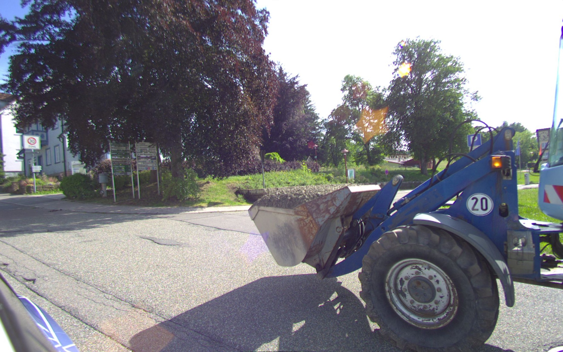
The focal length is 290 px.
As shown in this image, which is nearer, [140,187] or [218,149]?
[218,149]

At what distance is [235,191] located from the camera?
54.4ft

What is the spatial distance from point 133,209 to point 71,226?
3823mm

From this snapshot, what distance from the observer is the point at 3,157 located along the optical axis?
3312 cm

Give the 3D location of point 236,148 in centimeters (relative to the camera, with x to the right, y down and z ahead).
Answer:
(-188, -117, 1350)

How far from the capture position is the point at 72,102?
47.3ft

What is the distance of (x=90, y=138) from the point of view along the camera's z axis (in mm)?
14400

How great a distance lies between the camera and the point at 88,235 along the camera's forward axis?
726 centimetres

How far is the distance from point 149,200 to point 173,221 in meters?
5.15

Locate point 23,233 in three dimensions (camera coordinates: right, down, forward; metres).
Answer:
(-6.58, 1.46, 7.57)

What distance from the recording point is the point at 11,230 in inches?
309

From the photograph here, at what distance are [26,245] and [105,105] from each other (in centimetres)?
672

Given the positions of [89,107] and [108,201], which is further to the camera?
[108,201]

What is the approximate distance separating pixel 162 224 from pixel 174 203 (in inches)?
203

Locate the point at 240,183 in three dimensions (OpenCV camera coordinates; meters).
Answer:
(-2.28, 0.51, 18.02)

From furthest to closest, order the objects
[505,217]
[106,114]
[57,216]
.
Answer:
1. [106,114]
2. [57,216]
3. [505,217]

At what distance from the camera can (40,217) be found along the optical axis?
33.5ft

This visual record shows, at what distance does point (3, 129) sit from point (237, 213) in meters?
37.8

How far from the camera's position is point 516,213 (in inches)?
95.5

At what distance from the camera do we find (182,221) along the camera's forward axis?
947cm

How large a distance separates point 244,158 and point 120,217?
579cm

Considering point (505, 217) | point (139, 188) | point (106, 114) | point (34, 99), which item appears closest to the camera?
point (505, 217)

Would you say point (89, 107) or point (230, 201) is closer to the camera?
point (89, 107)
